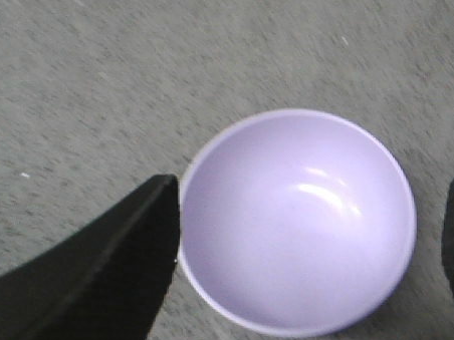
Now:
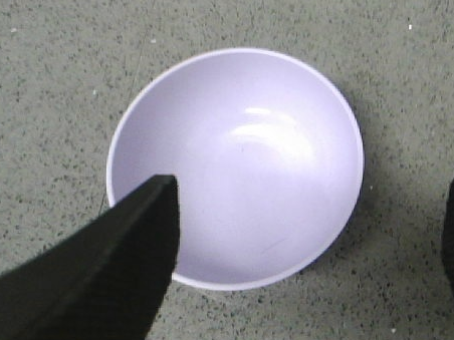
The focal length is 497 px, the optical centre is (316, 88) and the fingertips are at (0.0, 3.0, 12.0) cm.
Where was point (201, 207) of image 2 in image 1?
[253, 256]
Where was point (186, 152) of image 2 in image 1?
[245, 203]
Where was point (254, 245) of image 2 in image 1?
[295, 300]
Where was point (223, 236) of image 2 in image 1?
[270, 287]
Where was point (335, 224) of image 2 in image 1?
[376, 290]
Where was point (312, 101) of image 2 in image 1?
[368, 168]
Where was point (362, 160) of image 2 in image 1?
[411, 230]
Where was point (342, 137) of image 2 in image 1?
[393, 206]
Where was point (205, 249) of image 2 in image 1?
[251, 296]
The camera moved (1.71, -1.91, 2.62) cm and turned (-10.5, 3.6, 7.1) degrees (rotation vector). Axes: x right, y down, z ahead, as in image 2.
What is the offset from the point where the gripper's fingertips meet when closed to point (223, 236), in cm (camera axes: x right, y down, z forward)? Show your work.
Match in image 1: (270, 287)
Lens distortion: small
With the camera's turn undone = (270, 287) rotated by (10.5, -3.6, -7.1) degrees = (260, 194)
Shift in y = 194 - 236 = -42 px
Pixels from centre = 194 - 88 = 106 px
Depth = (focal length × move down - pixels from centre × move ahead) / shift = (497 × (-1.91) - 106 × 2.62) / (-42) = (-949.27 - 277.72) / (-42) = -1226.99 / (-42) = 29.2 cm
Right of the camera = (x - centre x) × depth / focal length = (223 - 316) × 29.2 / 497 = -5.5 cm
Down from the camera = (y - centre y) × depth / focal length = (236 - 88) × 29.2 / 497 = 8.7 cm
Offset = (right, down, depth) - fingertips = (-5.5, 8.7, 29.2) - (0.0, 3.0, 12.0) = (-5.5, 5.7, 17.2) cm
Would the fingertips close on that exact spot? no
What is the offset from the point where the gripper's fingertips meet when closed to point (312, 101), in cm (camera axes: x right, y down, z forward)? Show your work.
Match in image 1: (368, 168)
Lens distortion: small
With the camera's turn undone = (368, 168) rotated by (10.5, -3.6, -7.1) degrees = (340, 71)
Shift in y = 71 - 101 = -30 px
Pixels from centre = 71 - 88 = -17 px
Depth = (focal length × move down - pixels from centre × move ahead) / shift = (497 × (-1.91) - (-17) × 2.62) / (-30) = (-949.27 - (-44.54)) / (-30) = -904.73 / (-30) = 30.2 cm
Right of the camera = (x - centre x) × depth / focal length = (312 - 316) × 30.2 / 497 = -0.2 cm
Down from the camera = (y - centre y) × depth / focal length = (101 - 88) × 30.2 / 497 = 0.8 cm
Offset = (right, down, depth) - fingertips = (-0.2, 0.8, 30.2) - (0.0, 3.0, 12.0) = (-0.2, -2.2, 18.2) cm
Would the fingertips close on that exact spot? no
